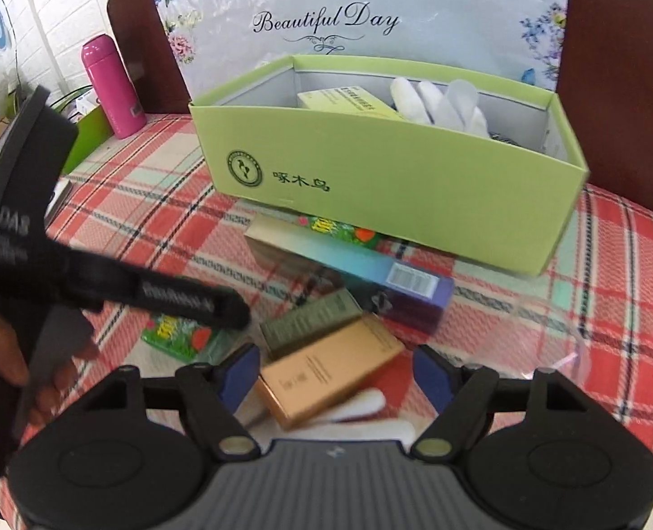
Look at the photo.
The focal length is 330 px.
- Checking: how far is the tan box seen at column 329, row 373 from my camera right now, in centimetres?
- Around 17.0 cm.
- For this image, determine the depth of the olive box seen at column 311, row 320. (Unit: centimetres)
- The depth is 20.1 cm.
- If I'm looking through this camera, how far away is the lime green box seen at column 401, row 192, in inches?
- The lime green box seen at column 401, row 192 sits about 7.9 in away.
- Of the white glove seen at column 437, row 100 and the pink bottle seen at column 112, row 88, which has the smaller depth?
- The white glove is closer to the camera.
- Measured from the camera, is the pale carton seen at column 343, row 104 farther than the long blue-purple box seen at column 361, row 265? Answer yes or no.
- yes
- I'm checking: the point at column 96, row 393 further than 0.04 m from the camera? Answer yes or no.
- yes
